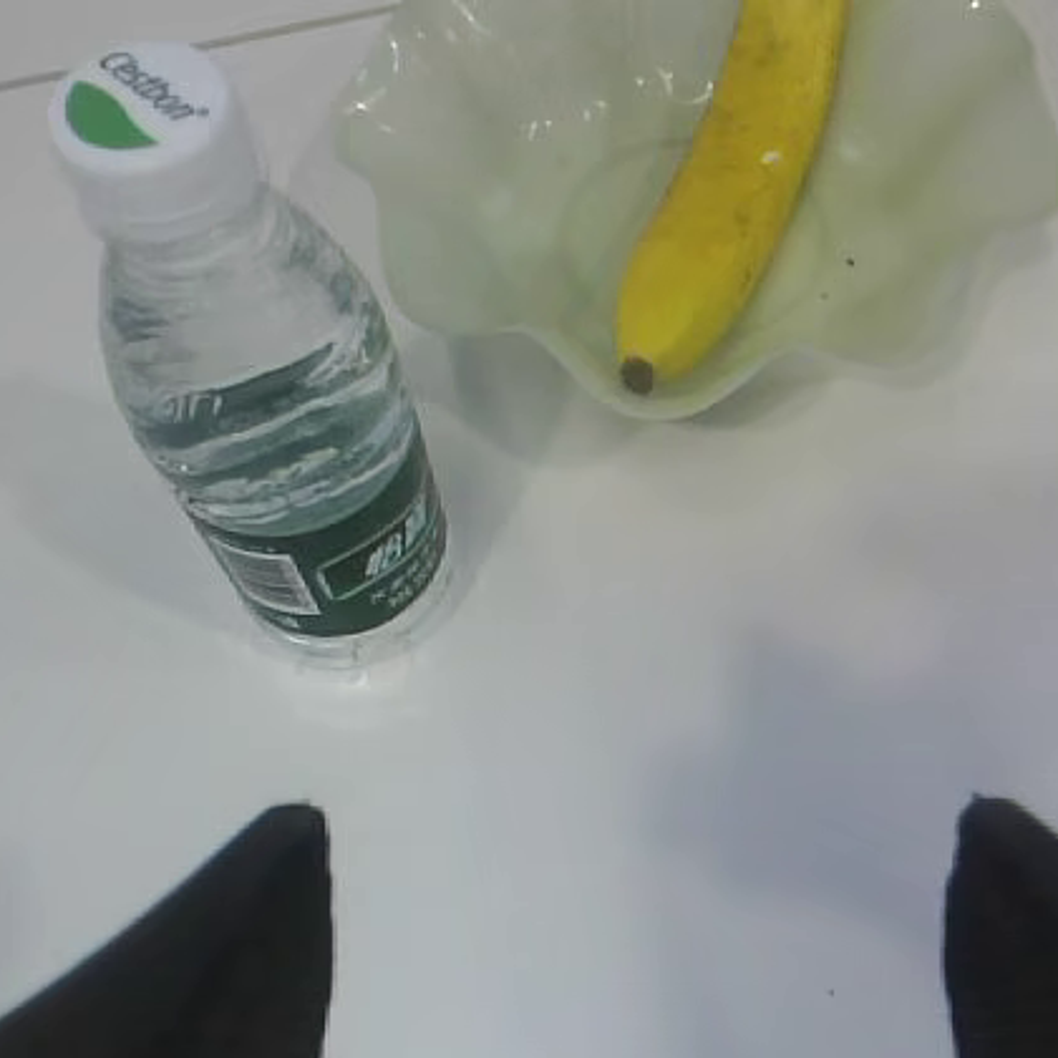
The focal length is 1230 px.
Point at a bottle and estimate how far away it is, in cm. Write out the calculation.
Location: (273, 404)
Opposite edges: (113, 395), (377, 301)
Size in the image = √((377 - 113)² + (395 - 301)²) = 280 px
Physical size ≈ 5.6 cm
Distance from the camera = focal length · physical size / size in the image = 1230 · 5.6 / 280 = 24.6 cm
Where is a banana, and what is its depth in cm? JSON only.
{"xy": [726, 190], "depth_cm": 38.7}
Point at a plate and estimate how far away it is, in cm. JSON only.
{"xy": [940, 180], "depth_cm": 40.4}
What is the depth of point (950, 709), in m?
0.340
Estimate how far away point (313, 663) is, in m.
0.346
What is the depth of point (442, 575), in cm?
34.2
